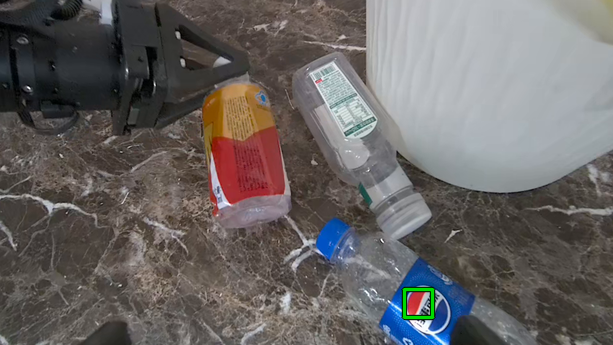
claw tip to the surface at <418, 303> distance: 15.4 centimeters
